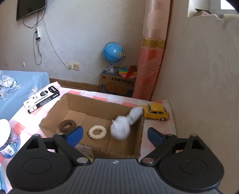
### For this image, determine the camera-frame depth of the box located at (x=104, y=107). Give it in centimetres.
30.1 cm

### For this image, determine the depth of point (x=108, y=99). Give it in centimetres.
41.1 cm

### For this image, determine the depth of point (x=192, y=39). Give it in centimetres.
25.9 cm

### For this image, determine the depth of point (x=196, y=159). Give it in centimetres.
4.9 cm

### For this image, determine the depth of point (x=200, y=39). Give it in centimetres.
20.8 cm

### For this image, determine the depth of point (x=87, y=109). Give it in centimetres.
32.0 cm

